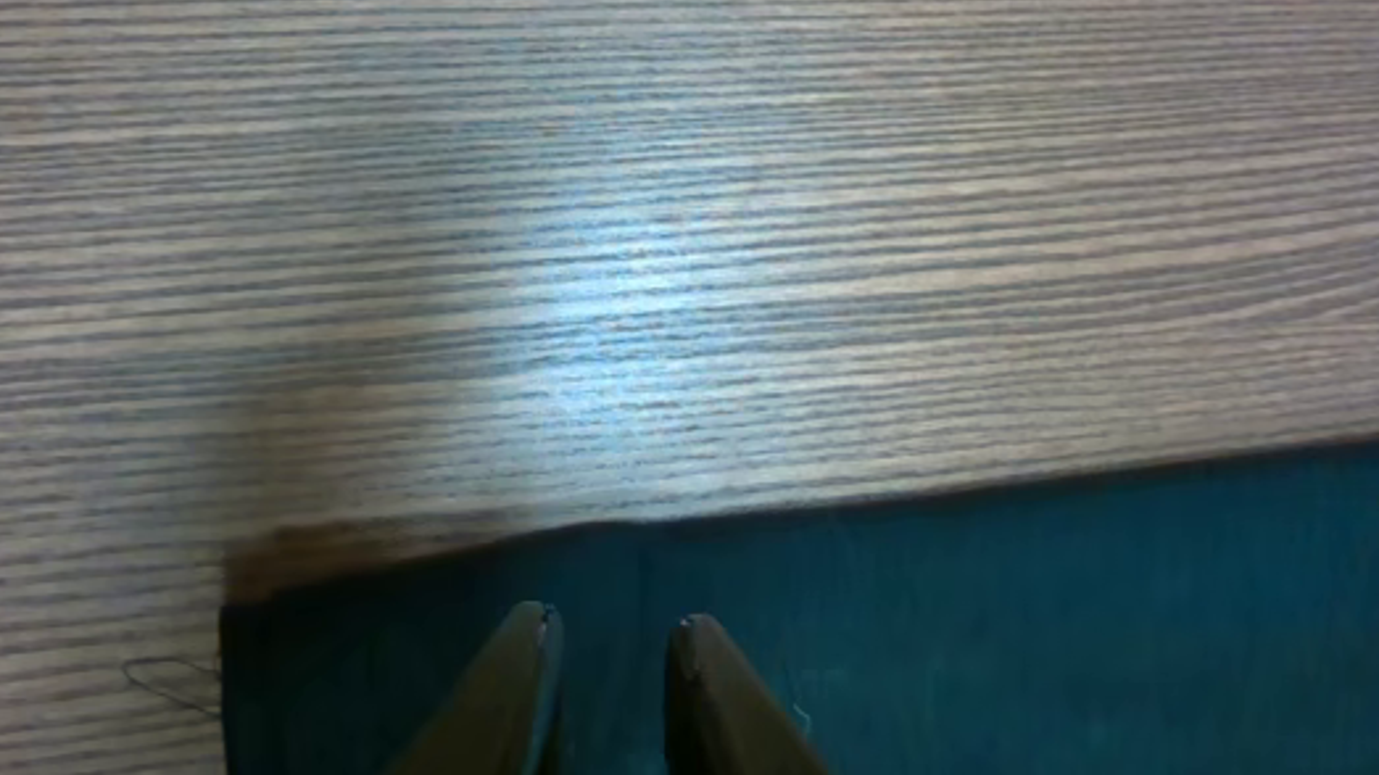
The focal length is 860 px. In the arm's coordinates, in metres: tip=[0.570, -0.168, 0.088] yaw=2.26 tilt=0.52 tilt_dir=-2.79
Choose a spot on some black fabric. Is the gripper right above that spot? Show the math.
Black fabric: pixel (1153, 641)
Spot straight below the gripper: (536, 514)
Gap right in the picture ≈ 0.152 m
Gap up in the picture ≈ -0.034 m
Picture right, in the arm's axes = (cos(yaw), sin(yaw)) = (cos(2.26), sin(2.26)) = (-0.636, 0.772)
Picture up, in the arm's axes = (-sin(yaw), cos(yaw)) = (-0.772, -0.636)
Move = gap right * picture right + gap up * picture up = 0.152 * (-0.636, 0.772) + (-0.034) * (-0.772, -0.636) = (-0.070, 0.139) m
Target = tip + move = (0.570, -0.168) + (-0.070, 0.139) = (0.500, -0.029) m
Distance to move = sqrt((-0.070)^2 + 0.139^2) = 0.156 m
Lined up (within 0.02 m)? 0.156 >= 0.02, so no
